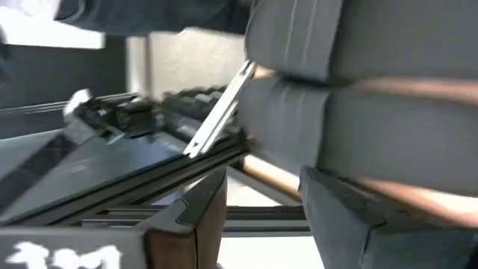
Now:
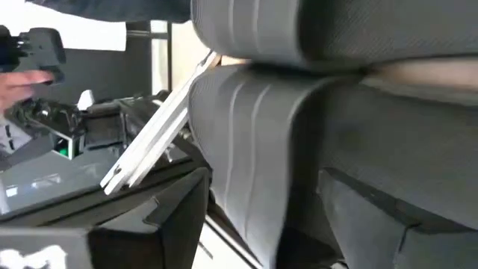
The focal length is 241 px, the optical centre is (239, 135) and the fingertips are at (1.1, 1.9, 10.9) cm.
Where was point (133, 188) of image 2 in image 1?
[202, 156]
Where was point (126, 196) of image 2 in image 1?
[197, 161]
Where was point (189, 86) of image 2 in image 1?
[237, 88]
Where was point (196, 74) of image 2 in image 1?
[240, 80]
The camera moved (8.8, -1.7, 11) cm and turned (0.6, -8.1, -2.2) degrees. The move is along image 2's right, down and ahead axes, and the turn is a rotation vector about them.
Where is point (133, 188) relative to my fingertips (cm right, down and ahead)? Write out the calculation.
Same point in image 1: (202, 156)
Lens distortion: small
Without the rotation = (202, 156) rotated by (-0.6, 8.1, 2.2) degrees = (236, 158)
Shift in x = 236 − 133 = 103 px
Pixels from centre = 236 − 239 = -3 px
Depth = (focal length × move right − pixels from centre × move ahead) ÷ shift = (241 × 8.8 − (-3) × 11) ÷ 103 = (2120.8 − (-33)) ÷ 103 = 2153.8 ÷ 103 = 20.9 cm
Right of the camera = (x − centre x) × depth ÷ focal length = (133 − 239) × 20.9 ÷ 241 = -9.2 cm
Down from the camera = (y − centre y) × depth ÷ focal length = (188 − 135) × 20.9 ÷ 241 = 4.6 cm
From the fingertips = (right, down, depth) − fingertips = (-9.2, 4.6, 20.9) − (1.1, 1.9, 10.9) = (-10.3, 2.7, 10.0) cm
Between the fingers? no
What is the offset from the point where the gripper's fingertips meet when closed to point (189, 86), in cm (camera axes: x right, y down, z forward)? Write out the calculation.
Same point in image 1: (237, 88)
Lens distortion: small
Without the rotation = (237, 88) rotated by (-0.6, 8.1, 2.2) degrees = (273, 91)
Shift in x = 273 − 189 = 84 px
Pixels from centre = 273 − 239 = 34 px
Depth = (focal length × move right − pixels from centre × move ahead) ÷ shift = (241 × 8.8 − 34 × 11) ÷ 84 = (2120.8 − 374) ÷ 84 = 1746.8 ÷ 84 = 20.8 cm
Right of the camera = (x − centre x) × depth ÷ focal length = (189 − 239) × 20.8 ÷ 241 = -4.3 cm
Down from the camera = (y − centre y) × depth ÷ focal length = (86 − 135) × 20.8 ÷ 241 = -4.2 cm
From the fingertips = (right, down, depth) − fingertips = (-4.3, -4.2, 20.8) − (1.1, 1.9, 10.9) = (-5.4, -6.1, 9.9) cm
Between the fingers? no
